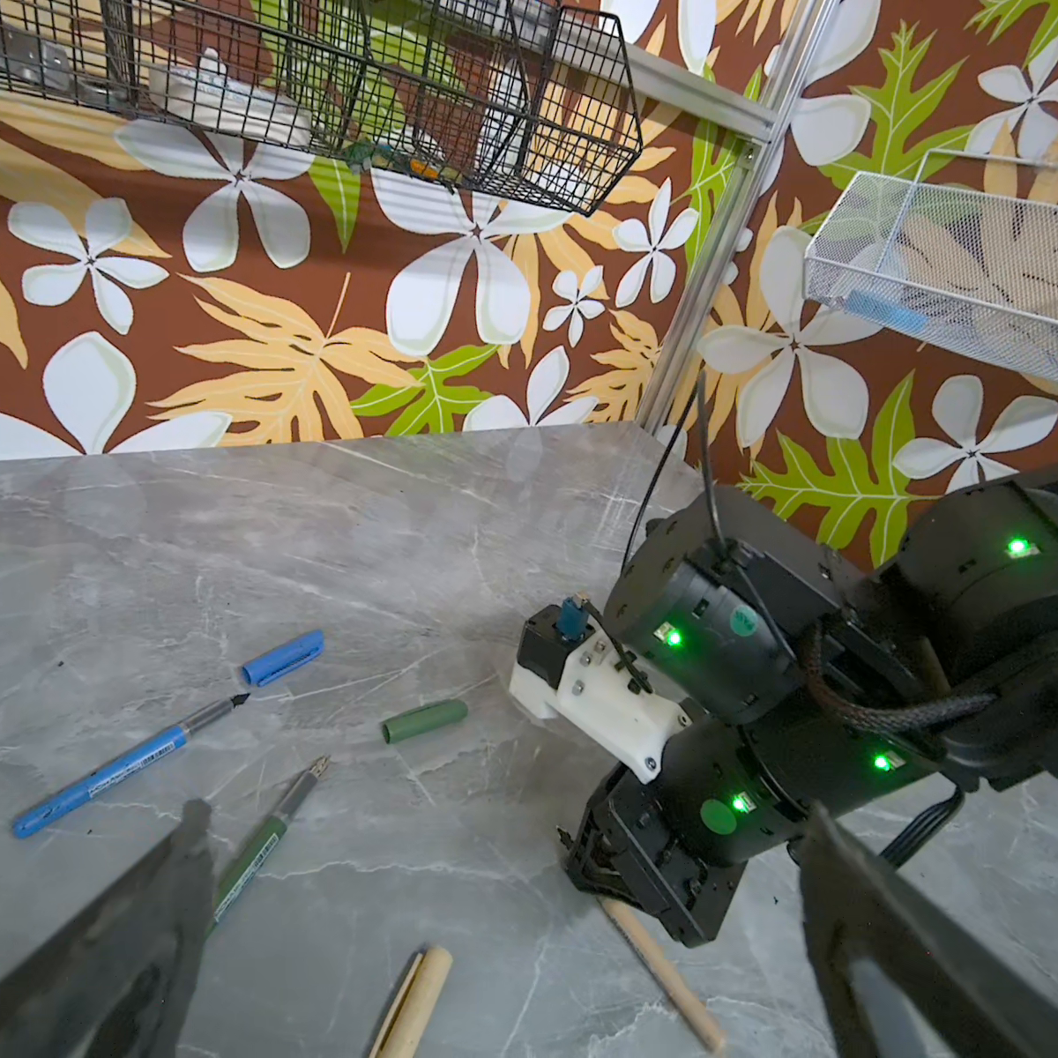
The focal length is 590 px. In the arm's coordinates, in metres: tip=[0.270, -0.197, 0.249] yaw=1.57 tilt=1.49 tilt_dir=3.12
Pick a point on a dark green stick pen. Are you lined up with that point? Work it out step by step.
Dark green stick pen: at (263, 846)
Going straight down, the gripper lands: below the picture
Gap right in the picture ≈ -0.068 m
Gap up in the picture ≈ 0.122 m
Picture right, in the arm's axes = (cos(yaw), sin(yaw)) = (cos(1.57), sin(1.57)) = (0.001, 1.000)
Picture up, in the arm's axes = (-sin(yaw), cos(yaw)) = (-1.000, 0.001)
Move = gap right × picture right + gap up × picture up = -0.068 × (0.001, 1.000) + 0.122 × (-1.000, 0.001) = (-0.122, -0.068) m
Target = tip + move = (0.270, -0.197) + (-0.122, -0.068) = (0.148, -0.265) m
Length of the move = √((-0.122)² + (-0.068)²) = 0.140 m
Lined up (within 0.02 m)? 0.140 ≥ 0.02, so no
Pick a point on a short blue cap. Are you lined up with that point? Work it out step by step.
Short blue cap: at (285, 659)
Going straight down, the gripper lands: below the picture
Gap right in the picture ≈ -0.093 m
Gap up in the picture ≈ 0.239 m
Picture right, in the arm's axes = (cos(yaw), sin(yaw)) = (cos(1.57), sin(1.57)) = (0.001, 1.000)
Picture up, in the arm's axes = (-sin(yaw), cos(yaw)) = (-1.000, 0.001)
Move = gap right × picture right + gap up × picture up = -0.093 × (0.001, 1.000) + 0.239 × (-1.000, 0.001) = (-0.239, -0.093) m
Target = tip + move = (0.270, -0.197) + (-0.239, -0.093) = (0.031, -0.290) m
Length of the move = √((-0.239)² + (-0.093)²) = 0.256 m
Lined up (within 0.02 m)? 0.256 ≥ 0.02, so no
